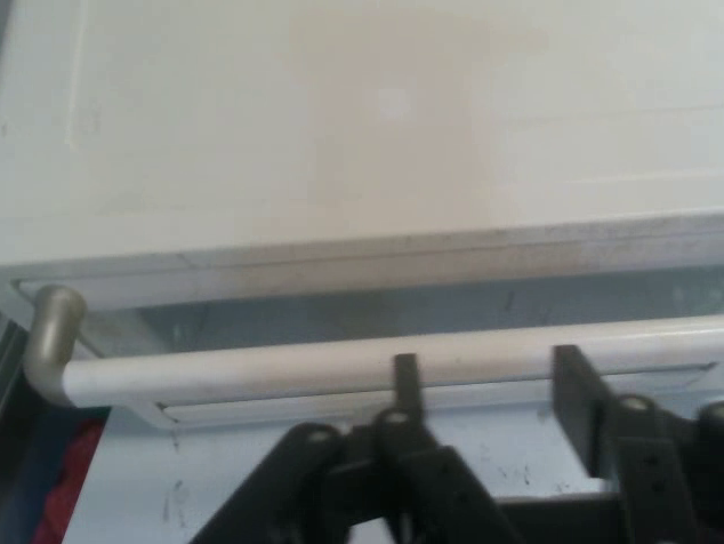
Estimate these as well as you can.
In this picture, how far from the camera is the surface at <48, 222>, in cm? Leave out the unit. 30.7
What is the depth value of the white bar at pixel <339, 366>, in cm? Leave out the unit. 29.5
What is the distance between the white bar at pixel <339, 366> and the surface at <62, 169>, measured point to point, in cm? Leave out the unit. 15.7
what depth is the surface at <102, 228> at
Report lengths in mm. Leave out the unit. 305
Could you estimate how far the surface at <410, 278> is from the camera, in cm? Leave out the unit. 32.9
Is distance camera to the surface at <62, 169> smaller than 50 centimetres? Yes.
